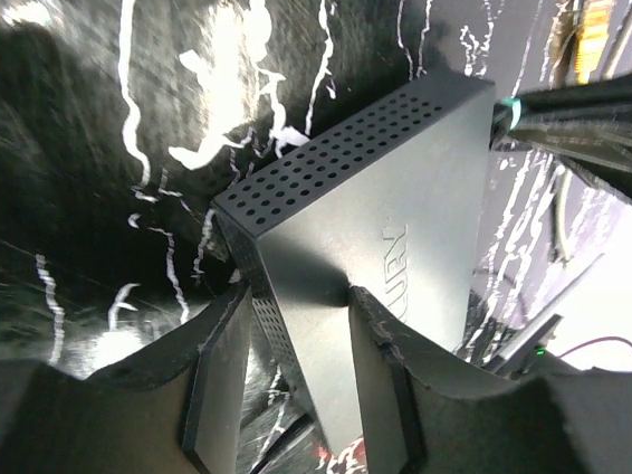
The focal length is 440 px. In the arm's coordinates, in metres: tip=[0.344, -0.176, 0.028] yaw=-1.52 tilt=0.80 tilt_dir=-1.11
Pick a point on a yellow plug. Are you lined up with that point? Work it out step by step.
Yellow plug: at (592, 37)
Going straight down, the gripper lands at: (302, 293)
Error right in the image ≈ 0.223 m
Error up in the image ≈ 0.062 m
Image right, in the arm's axes = (cos(yaw), sin(yaw)) = (cos(-1.52), sin(-1.52)) = (0.051, -0.999)
Image up, in the arm's axes = (-sin(yaw), cos(yaw)) = (0.999, 0.051)
Move = error right × image right + error up × image up = 0.223 × (0.051, -0.999) + 0.062 × (0.999, 0.051) = (0.073, -0.220) m
Goal = tip + move = (0.344, -0.176) + (0.073, -0.220) = (0.417, -0.396) m
Length of the move = √(0.073² + (-0.220)²) = 0.232 m
Lined up (within 0.02 m)? 0.232 ≥ 0.02, so no
